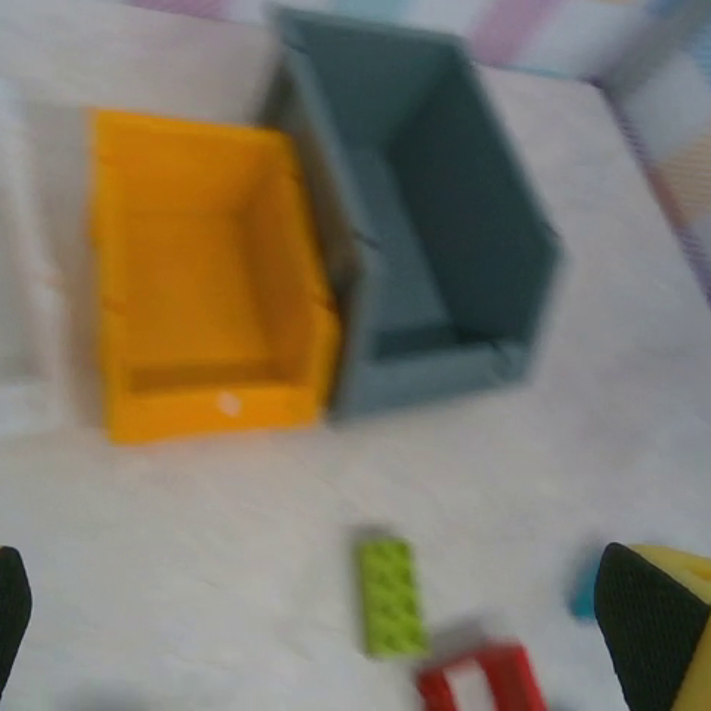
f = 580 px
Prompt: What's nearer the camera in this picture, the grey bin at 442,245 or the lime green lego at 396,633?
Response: the lime green lego

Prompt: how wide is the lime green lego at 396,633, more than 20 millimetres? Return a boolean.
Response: true

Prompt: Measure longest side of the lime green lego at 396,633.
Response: 63 millimetres

